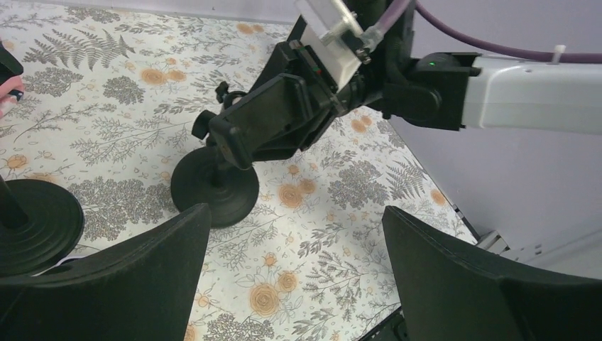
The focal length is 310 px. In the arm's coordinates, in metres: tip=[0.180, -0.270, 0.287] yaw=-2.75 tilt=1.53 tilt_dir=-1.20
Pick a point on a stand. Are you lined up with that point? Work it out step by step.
Stand: pixel (40, 209)
Where the gripper would land if it went straight down: (199, 322)
Error right in the image ≈ -0.196 m
Error up in the image ≈ 0.095 m
Image right, in the arm's axes = (cos(yaw), sin(yaw)) = (cos(-2.75), sin(-2.75)) = (-0.924, -0.382)
Image up, in the arm's axes = (-sin(yaw), cos(yaw)) = (0.382, -0.924)
Move = error right · image right + error up · image up = -0.196 · (-0.924, -0.382) + 0.095 · (0.382, -0.924) = (0.217, -0.013) m
New position = tip + move = (0.180, -0.270) + (0.217, -0.013) = (0.397, -0.283) m
Distance to move = √(0.217² + (-0.013)²) = 0.217 m
Lined up (within 0.02 m)? 0.217 ≥ 0.02, so no
